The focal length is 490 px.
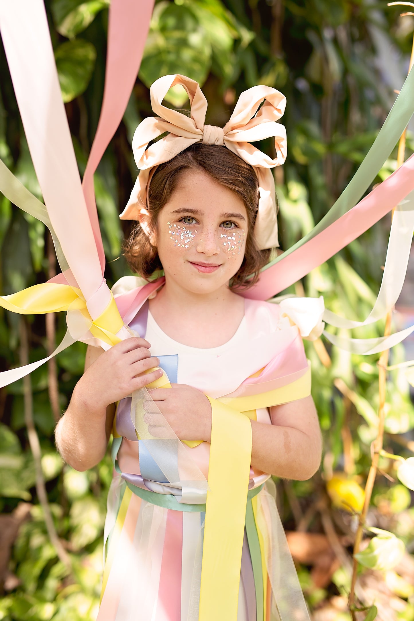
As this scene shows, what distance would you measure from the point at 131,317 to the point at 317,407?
0.83 meters

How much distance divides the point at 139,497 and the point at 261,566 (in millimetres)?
214

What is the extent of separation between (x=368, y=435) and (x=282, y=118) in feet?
3.33

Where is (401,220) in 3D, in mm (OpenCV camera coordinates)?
(296, -138, 743)

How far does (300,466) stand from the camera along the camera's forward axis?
71 centimetres

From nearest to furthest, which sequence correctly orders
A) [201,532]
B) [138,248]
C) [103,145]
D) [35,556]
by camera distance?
[103,145] < [201,532] < [138,248] < [35,556]

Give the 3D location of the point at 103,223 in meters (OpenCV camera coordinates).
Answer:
(-0.29, -0.24, 1.35)

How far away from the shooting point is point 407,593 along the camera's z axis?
1.38 m

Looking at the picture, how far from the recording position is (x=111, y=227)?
127 cm

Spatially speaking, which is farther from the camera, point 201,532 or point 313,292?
point 313,292

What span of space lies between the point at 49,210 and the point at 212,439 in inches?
13.7

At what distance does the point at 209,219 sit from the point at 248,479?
355 millimetres

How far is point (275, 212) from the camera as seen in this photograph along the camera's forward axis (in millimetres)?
761

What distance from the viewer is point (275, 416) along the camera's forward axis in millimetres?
743

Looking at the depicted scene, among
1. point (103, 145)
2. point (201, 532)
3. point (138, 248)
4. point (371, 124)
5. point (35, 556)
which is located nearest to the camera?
point (103, 145)

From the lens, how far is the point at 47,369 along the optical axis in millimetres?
1396

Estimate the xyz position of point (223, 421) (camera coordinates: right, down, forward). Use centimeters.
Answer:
(2, 15, 64)

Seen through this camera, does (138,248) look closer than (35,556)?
Yes

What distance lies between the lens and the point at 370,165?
0.72 meters

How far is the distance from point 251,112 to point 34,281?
0.99 metres

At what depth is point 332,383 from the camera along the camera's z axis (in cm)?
152

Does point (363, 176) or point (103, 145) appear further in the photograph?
point (363, 176)

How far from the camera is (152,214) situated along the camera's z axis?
752 millimetres
